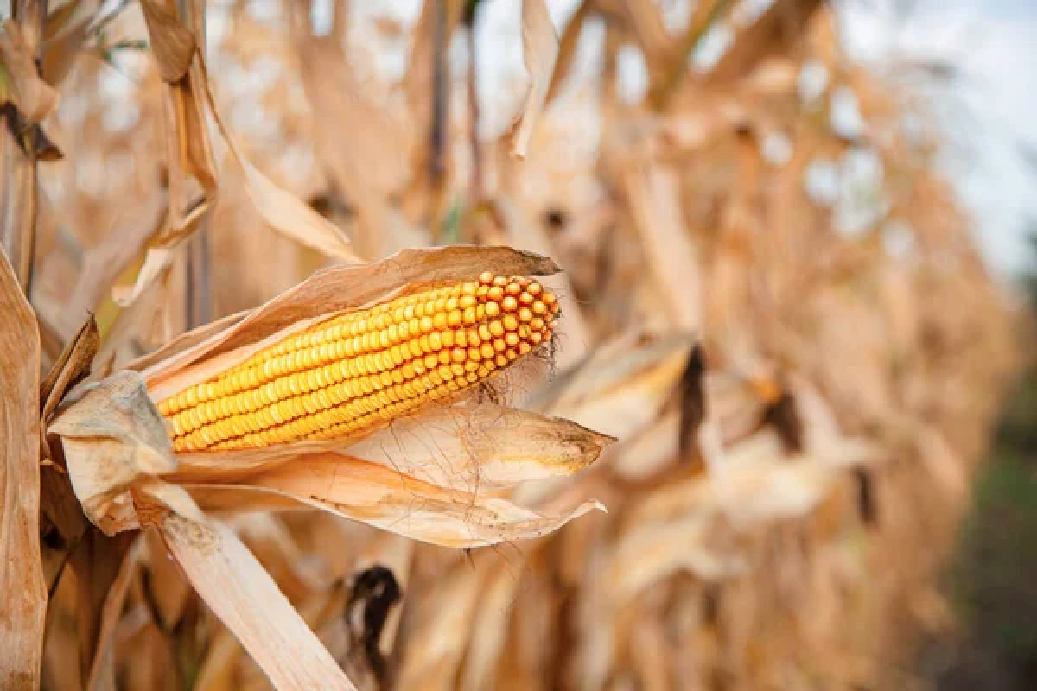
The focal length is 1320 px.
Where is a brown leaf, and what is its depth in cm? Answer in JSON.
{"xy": [330, 301], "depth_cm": 56.1}
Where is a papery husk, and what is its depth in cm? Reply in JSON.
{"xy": [330, 475], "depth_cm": 58.2}
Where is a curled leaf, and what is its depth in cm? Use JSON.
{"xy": [113, 446], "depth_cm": 49.8}
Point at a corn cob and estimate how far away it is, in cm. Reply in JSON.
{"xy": [365, 367], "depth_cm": 51.5}
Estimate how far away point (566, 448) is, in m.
0.57
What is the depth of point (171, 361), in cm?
57.3
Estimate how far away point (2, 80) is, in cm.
61.3
